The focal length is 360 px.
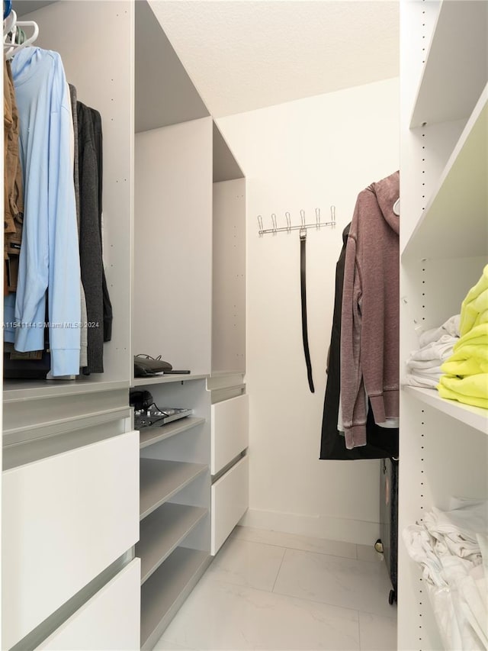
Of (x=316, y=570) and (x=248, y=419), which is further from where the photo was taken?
(x=248, y=419)

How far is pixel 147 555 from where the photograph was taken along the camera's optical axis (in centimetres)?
122

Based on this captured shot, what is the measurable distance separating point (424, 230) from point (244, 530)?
1943 millimetres

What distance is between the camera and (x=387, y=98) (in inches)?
78.9

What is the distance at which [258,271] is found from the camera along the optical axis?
2215 millimetres

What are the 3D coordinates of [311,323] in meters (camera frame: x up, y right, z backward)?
(0.01, 0.39, -2.08)

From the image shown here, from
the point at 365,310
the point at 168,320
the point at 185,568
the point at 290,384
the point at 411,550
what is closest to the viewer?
the point at 411,550

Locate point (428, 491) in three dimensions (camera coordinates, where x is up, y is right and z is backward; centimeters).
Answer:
(-42, 47, -91)

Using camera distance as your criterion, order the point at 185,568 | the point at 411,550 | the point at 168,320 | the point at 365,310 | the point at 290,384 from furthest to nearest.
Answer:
the point at 290,384 → the point at 168,320 → the point at 185,568 → the point at 365,310 → the point at 411,550

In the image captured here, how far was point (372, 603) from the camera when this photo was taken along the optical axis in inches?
57.0

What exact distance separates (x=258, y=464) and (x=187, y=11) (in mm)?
2334

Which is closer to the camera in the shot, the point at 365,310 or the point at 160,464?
the point at 365,310

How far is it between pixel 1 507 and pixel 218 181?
83.0 inches

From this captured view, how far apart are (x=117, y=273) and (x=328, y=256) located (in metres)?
1.34

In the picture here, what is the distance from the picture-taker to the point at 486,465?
0.88 metres

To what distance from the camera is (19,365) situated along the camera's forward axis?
1.00m

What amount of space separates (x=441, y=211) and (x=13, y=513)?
3.19ft

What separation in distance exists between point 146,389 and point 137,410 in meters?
0.24

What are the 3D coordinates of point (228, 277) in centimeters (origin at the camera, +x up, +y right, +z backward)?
(30, -10, -223)

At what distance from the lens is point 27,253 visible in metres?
0.86

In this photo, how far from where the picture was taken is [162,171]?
1.83 metres

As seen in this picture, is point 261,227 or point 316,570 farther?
point 261,227

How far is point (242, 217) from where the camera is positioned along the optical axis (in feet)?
7.38
